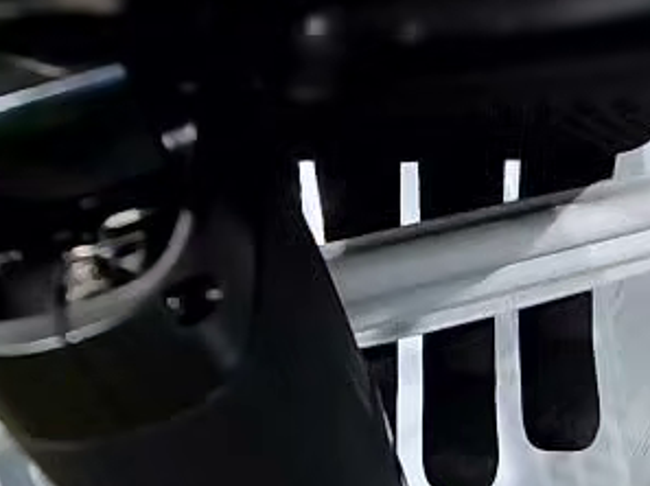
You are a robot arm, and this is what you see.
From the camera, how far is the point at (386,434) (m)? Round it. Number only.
0.07
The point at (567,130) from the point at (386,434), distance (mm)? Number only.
40
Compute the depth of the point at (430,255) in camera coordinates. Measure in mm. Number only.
102
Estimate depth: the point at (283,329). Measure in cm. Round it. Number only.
5
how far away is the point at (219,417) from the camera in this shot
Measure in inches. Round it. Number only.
2
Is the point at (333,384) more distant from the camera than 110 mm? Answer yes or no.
No.
